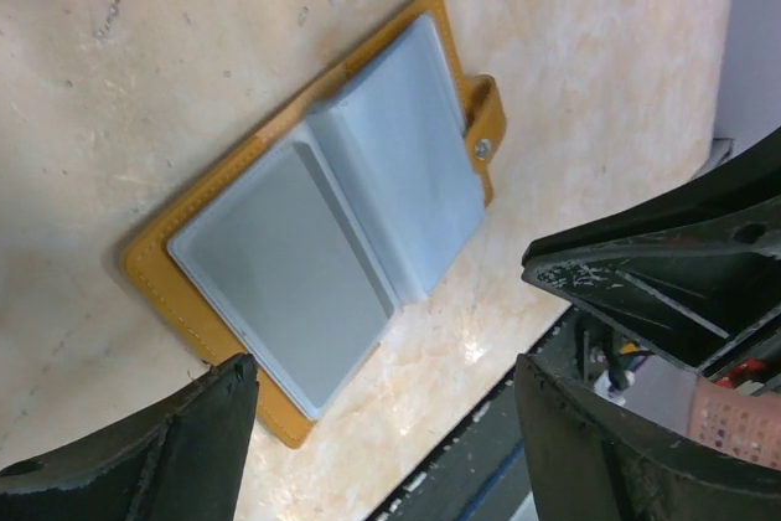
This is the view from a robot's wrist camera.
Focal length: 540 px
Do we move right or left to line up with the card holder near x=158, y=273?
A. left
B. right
A
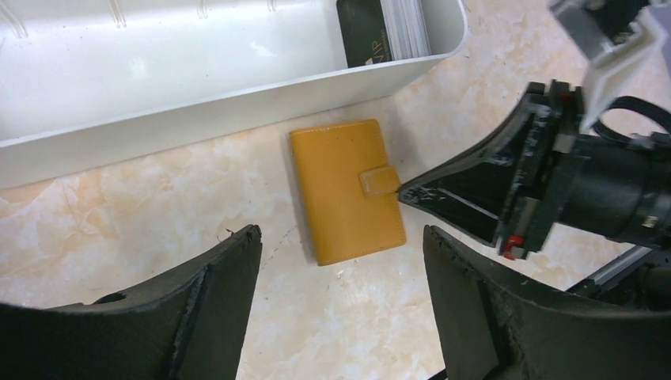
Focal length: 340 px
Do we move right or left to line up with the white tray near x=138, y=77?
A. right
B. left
B
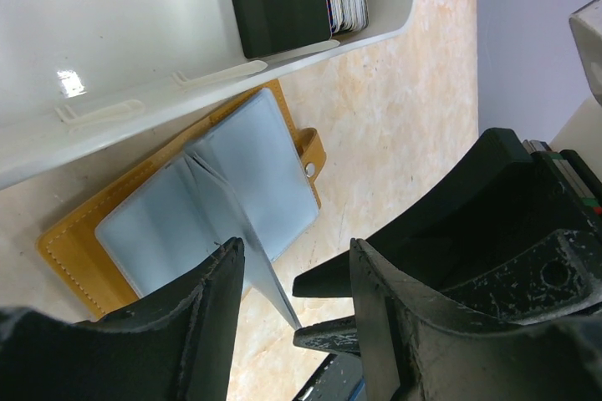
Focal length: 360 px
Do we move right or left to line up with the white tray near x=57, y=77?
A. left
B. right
A
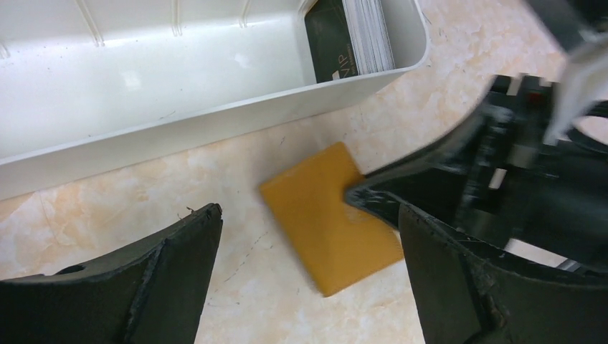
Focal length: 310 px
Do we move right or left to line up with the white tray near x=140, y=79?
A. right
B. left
B
